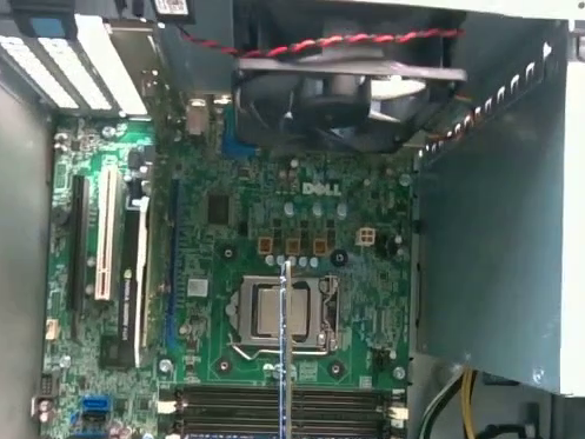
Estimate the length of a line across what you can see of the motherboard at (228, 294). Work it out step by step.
Physical span ≈ 24.3 cm
Opposite edges: (47, 289), (408, 299)
Span in the image = sqrt((408 - 47)^2 + (299 - 289)^2) = 361 px
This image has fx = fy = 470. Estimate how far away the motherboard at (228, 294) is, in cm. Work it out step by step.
Depth = focal length * physical span / span in the image = 470 * 24.3 / 361 = 31.6 cm
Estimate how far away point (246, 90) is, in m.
0.212
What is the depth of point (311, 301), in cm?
31.0
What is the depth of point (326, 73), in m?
0.178
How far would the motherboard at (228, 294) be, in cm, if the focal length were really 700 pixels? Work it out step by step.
Depth = focal length * physical span / span in the image = 700 * 24.3 / 361 = 47.1 cm
